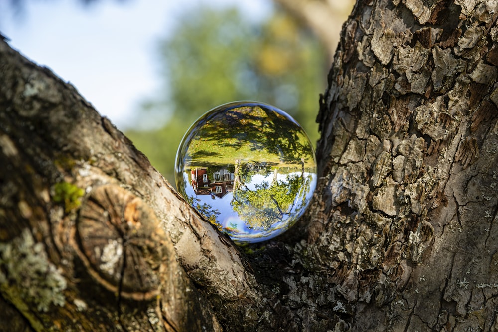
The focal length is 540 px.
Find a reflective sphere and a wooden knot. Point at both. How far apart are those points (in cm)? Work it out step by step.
Reflective sphere: pixel (246, 170), depth ≈ 31.9 cm
Wooden knot: pixel (122, 242), depth ≈ 24.5 cm
Difference in the image plane ≈ 6.5 cm
Depth difference = 31.9 - 24.5 = 7.4 cm
Total distance = sqrt(difference in the image plane^2 + depth difference^2) = sqrt(6.5^2 + 7.4^2) = 9.8 cm
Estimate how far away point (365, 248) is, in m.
0.332
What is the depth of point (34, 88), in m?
0.241
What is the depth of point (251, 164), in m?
0.319
